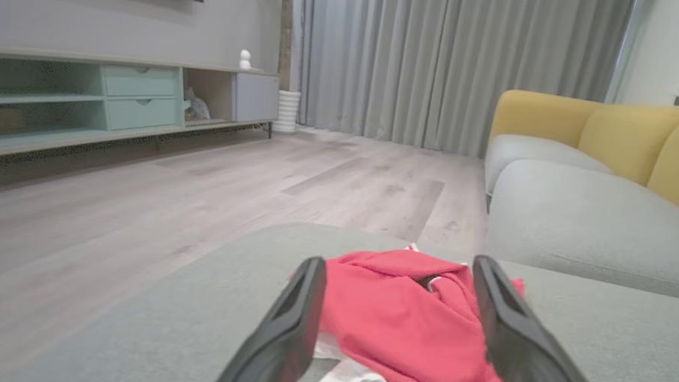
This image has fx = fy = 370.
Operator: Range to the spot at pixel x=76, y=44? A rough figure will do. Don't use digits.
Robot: two hundred three centimetres
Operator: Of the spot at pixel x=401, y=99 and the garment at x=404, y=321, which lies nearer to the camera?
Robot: the garment at x=404, y=321
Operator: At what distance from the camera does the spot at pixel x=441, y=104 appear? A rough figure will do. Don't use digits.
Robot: three hundred fifty-seven centimetres
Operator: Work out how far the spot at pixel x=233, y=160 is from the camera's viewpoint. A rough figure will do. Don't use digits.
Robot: two hundred thirty-two centimetres
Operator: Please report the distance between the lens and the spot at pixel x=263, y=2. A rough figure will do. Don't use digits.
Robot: three hundred twenty-eight centimetres
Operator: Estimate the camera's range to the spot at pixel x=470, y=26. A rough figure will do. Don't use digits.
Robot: three hundred thirty-five centimetres
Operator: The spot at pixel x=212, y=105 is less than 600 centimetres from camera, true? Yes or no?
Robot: yes
